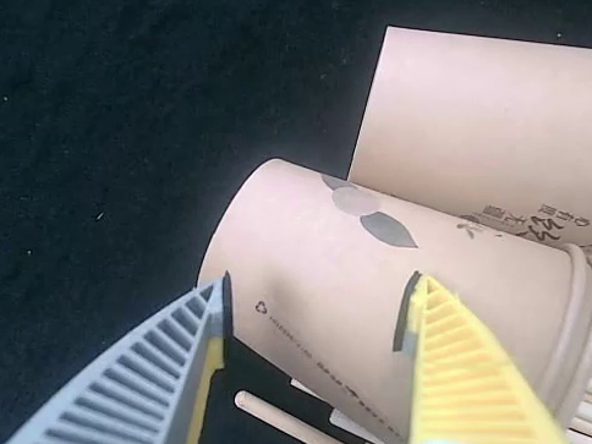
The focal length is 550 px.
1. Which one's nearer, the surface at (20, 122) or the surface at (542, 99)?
the surface at (542, 99)
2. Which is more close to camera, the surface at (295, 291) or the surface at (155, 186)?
the surface at (295, 291)
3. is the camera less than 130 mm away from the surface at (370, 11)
no
